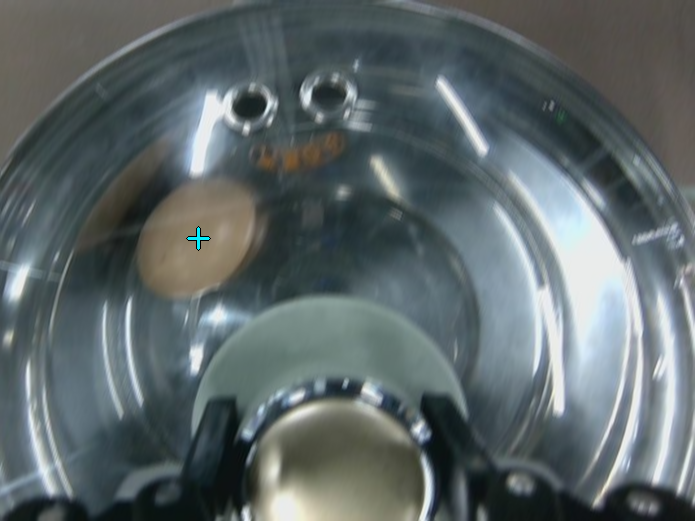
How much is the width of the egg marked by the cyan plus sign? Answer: 0.059 metres
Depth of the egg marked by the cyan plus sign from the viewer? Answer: 0.258 metres
